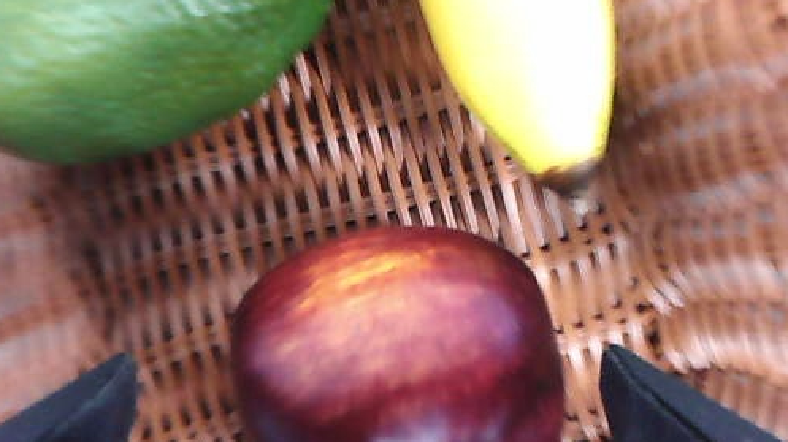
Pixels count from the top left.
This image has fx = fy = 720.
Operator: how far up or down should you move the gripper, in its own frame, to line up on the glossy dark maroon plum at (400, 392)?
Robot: In the gripper frame, the vertical correction needed to align with the glossy dark maroon plum at (400, 392) is 0.4 cm down.
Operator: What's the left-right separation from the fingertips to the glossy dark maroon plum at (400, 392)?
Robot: To be in line with the glossy dark maroon plum at (400, 392), the fingertips should slide 0.4 cm to the right.
